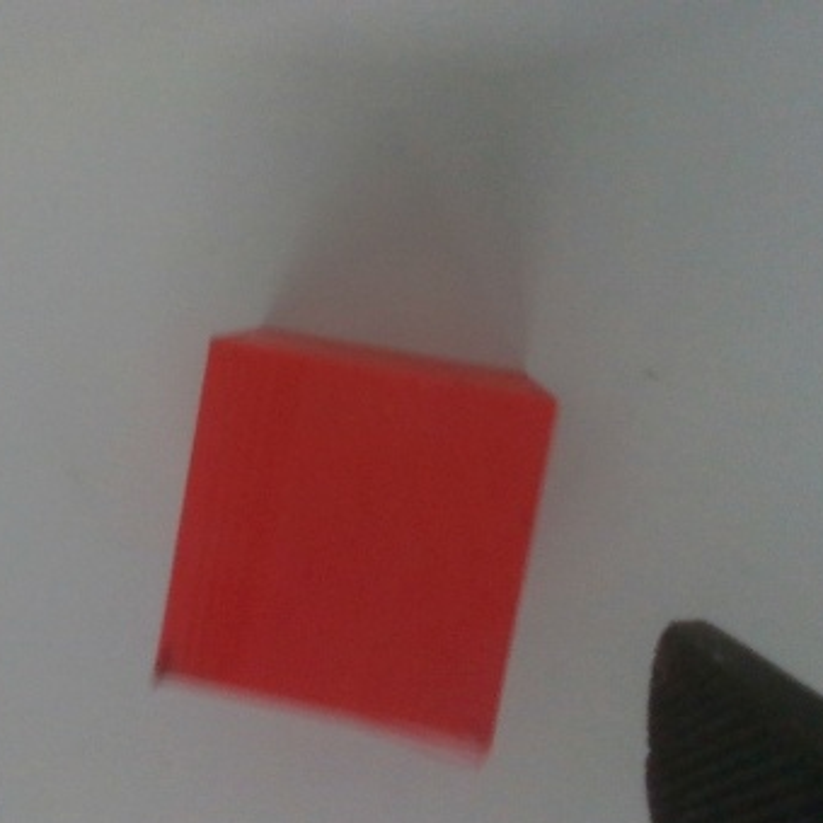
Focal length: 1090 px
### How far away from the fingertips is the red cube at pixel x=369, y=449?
It's 1.9 inches.

